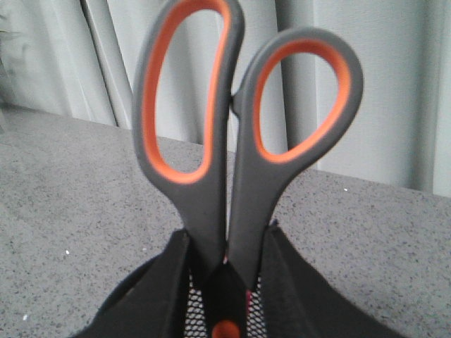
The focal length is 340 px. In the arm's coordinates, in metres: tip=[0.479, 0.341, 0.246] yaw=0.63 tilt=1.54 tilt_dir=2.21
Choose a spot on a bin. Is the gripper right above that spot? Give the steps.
Bin: at (255, 319)
Going straight down, the gripper lands at: (230, 255)
Gap right in the image ≈ 0.004 m
Gap up in the image ≈ 0.008 m (measured parallel to the ground, though from here the point appears below the landing spot)
Image right, in the arm's axes = (cos(yaw), sin(yaw)) = (cos(0.63), sin(0.63)) = (0.808, 0.589)
Image up, in the arm's axes = (-sin(yaw), cos(yaw)) = (-0.589, 0.808)
Move = gap right × image right + gap up × image up = 0.004 × (0.808, 0.589) + 0.008 × (-0.589, 0.808) = (-0.001, 0.009) m
Goal = tip + move = (0.479, 0.341) + (-0.001, 0.009) = (0.478, 0.350) m
Distance to move = √((-0.001)² + 0.009²) = 0.009 m
Lined up (within 0.02 m)? 0.009 < 0.02, so yes
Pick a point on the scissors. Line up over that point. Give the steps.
Scissors: at (246, 165)
Going straight down, the gripper lands at: (230, 255)
Gap right in the image ≈ 0.010 m
Gap up in the image ≈ 0.012 m
Image right, in the arm's axes = (cos(yaw), sin(yaw)) = (cos(0.63), sin(0.63)) = (0.808, 0.589)
Image up, in the arm's axes = (-sin(yaw), cos(yaw)) = (-0.589, 0.808)
Move = gap right × image right + gap up × image up = 0.010 × (0.808, 0.589) + 0.012 × (-0.589, 0.808) = (0.001, 0.016) m
Goal = tip + move = (0.479, 0.341) + (0.001, 0.016) = (0.480, 0.357) m
Distance to move = √(0.001² + 0.016²) = 0.016 m
Lined up before moving (within 0.02 m)? 0.016 < 0.02, so yes
